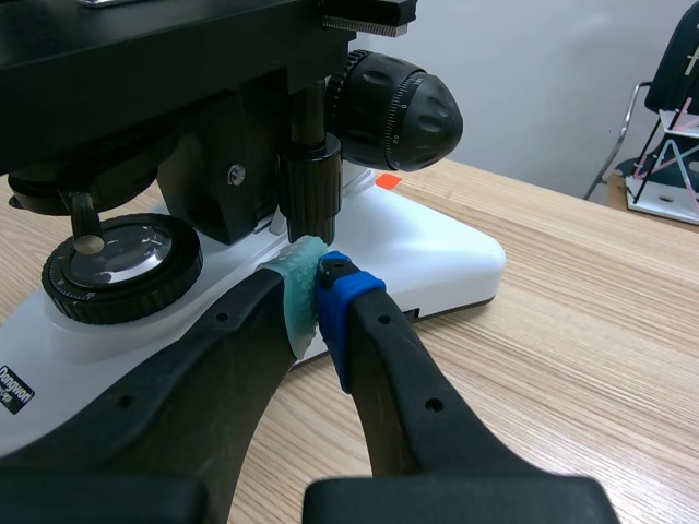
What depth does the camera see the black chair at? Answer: About 83 cm
